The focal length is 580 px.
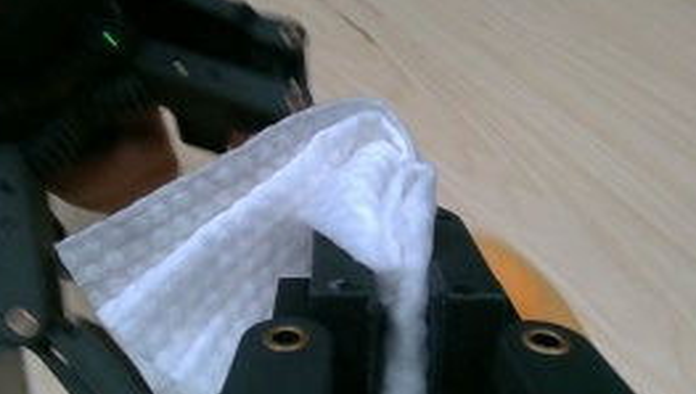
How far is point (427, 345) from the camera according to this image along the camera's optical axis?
3.37 inches

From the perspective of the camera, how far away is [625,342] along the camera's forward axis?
0.784ft

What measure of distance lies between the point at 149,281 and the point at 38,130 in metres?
0.066

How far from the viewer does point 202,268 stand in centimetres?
10.5

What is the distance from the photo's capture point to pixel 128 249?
10.7 centimetres

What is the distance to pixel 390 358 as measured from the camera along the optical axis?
0.278 feet

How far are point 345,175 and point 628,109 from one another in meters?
0.289

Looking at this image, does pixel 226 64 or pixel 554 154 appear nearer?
pixel 226 64

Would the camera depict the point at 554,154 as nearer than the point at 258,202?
No

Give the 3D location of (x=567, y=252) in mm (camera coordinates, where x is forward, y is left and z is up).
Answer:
(273, -103, -26)

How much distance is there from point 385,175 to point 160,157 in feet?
0.325

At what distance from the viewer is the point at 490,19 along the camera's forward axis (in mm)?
426

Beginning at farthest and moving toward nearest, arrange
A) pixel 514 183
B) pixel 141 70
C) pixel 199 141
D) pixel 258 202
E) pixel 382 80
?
1. pixel 382 80
2. pixel 514 183
3. pixel 199 141
4. pixel 141 70
5. pixel 258 202

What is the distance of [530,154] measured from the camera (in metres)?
0.322

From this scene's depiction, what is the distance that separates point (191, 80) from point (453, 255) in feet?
0.303

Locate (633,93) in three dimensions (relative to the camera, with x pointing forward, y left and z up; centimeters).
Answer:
(35.6, -17.3, 6.3)

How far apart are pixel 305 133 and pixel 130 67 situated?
0.057 meters

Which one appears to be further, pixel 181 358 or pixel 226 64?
pixel 226 64

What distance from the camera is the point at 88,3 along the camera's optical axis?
142mm

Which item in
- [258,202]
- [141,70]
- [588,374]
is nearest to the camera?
[588,374]

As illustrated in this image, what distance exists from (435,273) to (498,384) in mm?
19

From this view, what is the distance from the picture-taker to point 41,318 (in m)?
0.124

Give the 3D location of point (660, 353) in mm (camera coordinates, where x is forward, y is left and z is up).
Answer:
(235, -126, -63)
